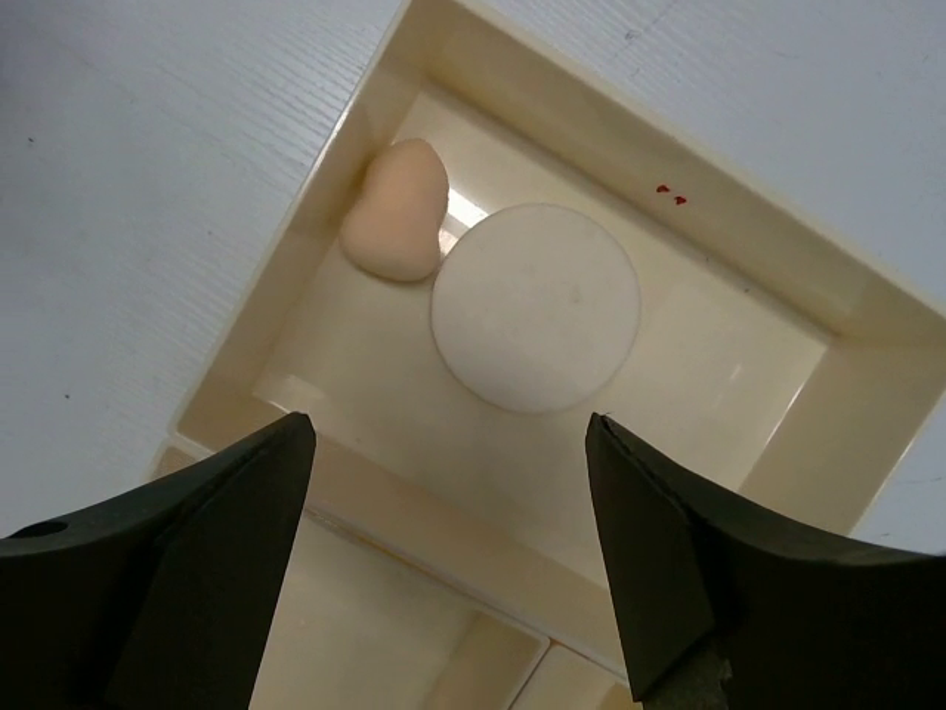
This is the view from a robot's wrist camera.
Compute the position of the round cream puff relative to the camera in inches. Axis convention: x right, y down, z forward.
(1.0, -0.9, 9.5)
